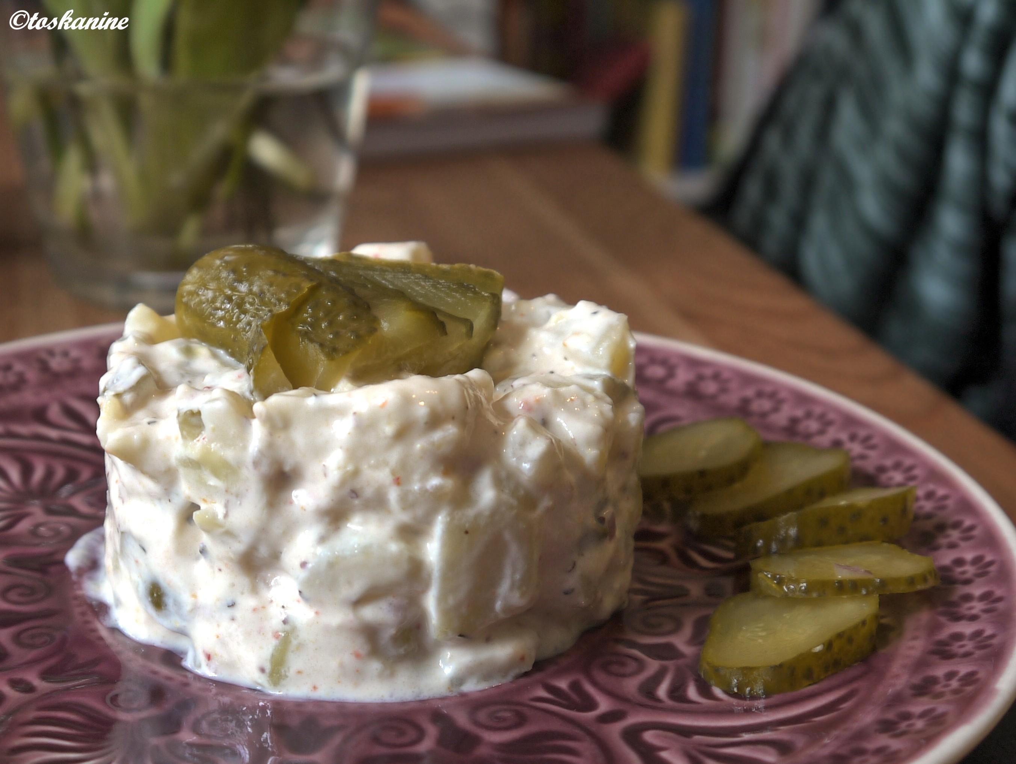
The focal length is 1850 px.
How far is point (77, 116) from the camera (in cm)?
40.3
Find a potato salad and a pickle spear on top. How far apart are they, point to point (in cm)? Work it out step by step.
Potato salad: at (369, 501), depth ~ 25.9 cm
Pickle spear on top: at (337, 315), depth ~ 27.0 cm
Offset across the image ~ 2.7 cm
Depth offset = 27.0 - 25.9 = 1.1 cm
Distance = sqrt(offset across the image**2 + depth offset**2) = sqrt(2.7**2 + 1.1**2) = 2.9 cm
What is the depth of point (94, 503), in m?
0.31
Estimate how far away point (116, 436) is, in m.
0.26
